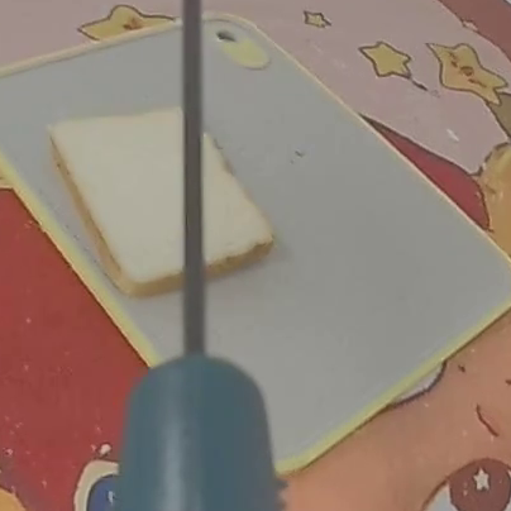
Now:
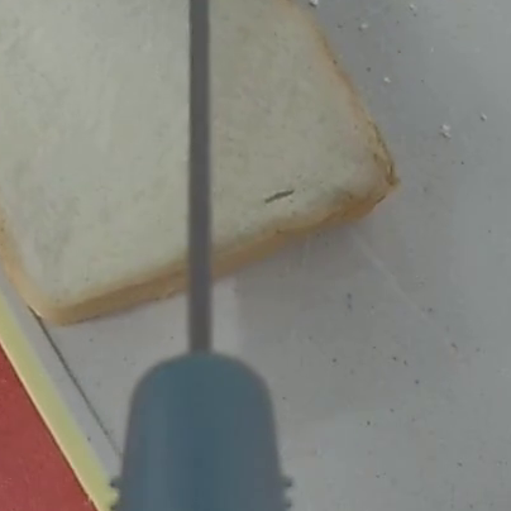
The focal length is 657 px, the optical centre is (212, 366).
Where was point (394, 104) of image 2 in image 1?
[266, 214]
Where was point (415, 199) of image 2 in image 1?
[279, 251]
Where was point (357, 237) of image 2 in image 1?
[254, 265]
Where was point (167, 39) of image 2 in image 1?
[167, 185]
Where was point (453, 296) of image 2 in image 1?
[299, 287]
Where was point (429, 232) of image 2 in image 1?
[286, 263]
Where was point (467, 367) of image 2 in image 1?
[309, 314]
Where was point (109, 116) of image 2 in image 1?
[147, 213]
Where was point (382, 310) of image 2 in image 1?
[267, 292]
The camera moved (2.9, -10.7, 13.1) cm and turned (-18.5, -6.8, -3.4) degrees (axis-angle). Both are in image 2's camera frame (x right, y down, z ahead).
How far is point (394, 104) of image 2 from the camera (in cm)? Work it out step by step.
In image 1: (266, 214)
Lens distortion: too large to triangulate
Estimated depth: about 13.4 cm
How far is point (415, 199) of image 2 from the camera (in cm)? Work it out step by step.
In image 1: (279, 251)
Lens distortion: too large to triangulate
Estimated depth: about 13.0 cm
